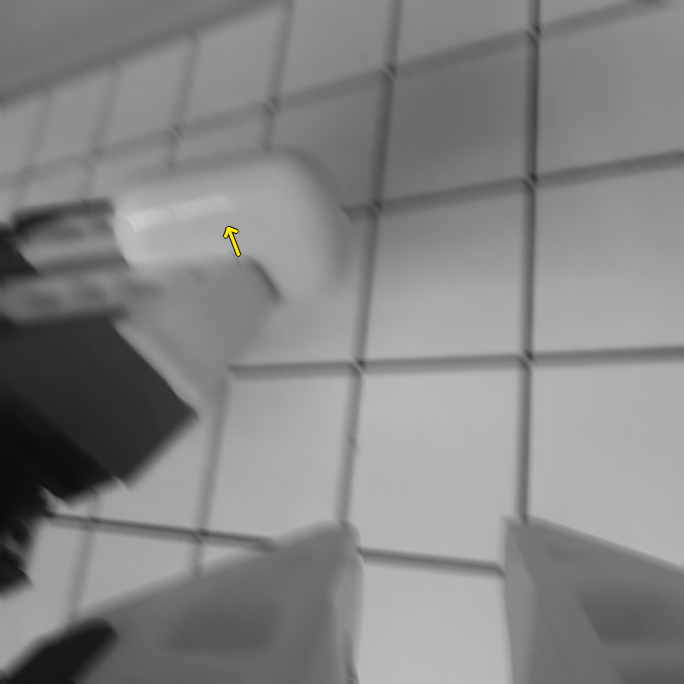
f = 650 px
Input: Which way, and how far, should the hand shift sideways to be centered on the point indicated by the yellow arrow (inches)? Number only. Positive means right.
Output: -2.0
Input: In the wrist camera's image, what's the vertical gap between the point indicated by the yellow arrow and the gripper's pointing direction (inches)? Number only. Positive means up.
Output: 0.8
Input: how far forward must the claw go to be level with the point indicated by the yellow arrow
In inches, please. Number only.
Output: 3.5
